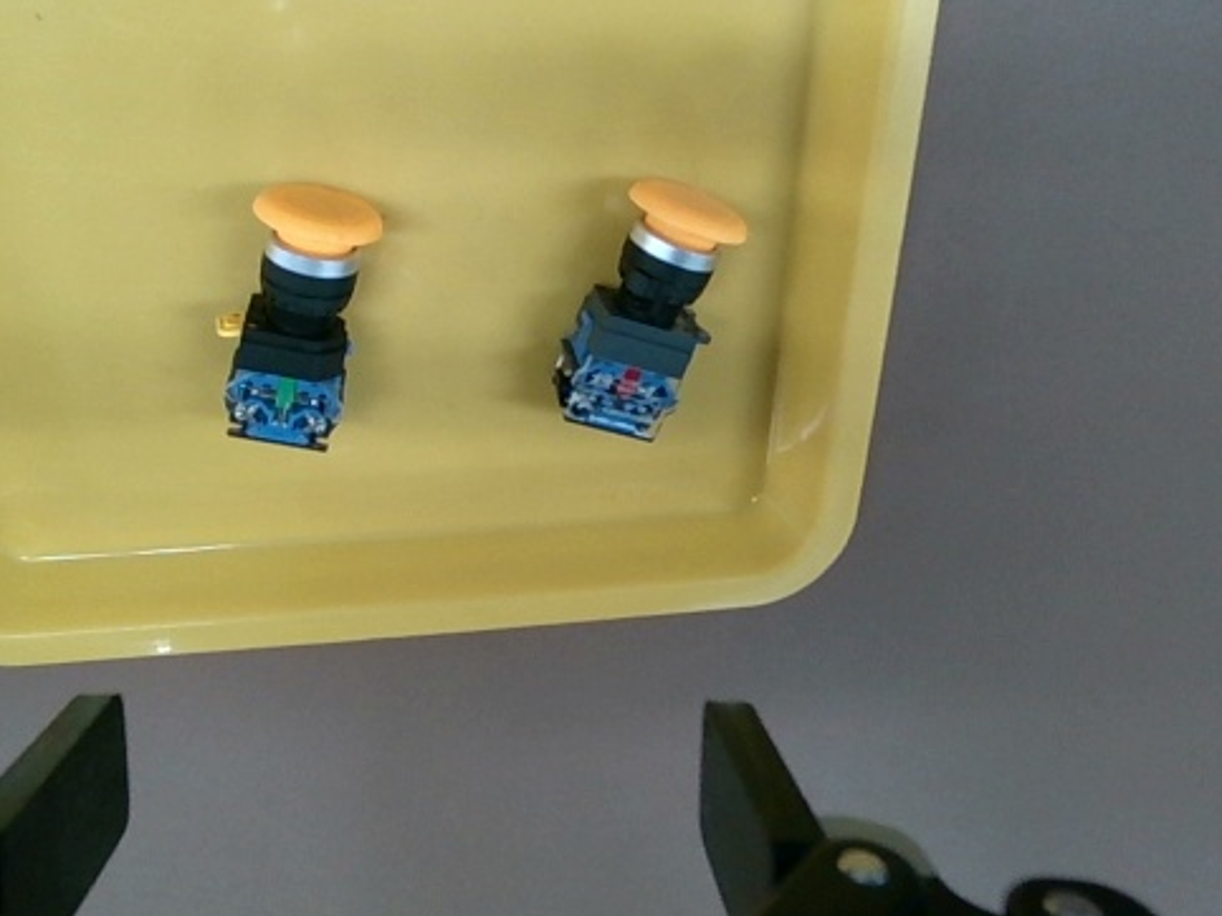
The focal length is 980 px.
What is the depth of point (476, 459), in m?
0.355
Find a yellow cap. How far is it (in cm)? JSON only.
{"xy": [322, 221], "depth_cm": 28.6}
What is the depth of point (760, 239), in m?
0.333
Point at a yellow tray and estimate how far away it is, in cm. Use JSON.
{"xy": [24, 26], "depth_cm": 28.1}
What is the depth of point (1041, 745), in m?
0.443
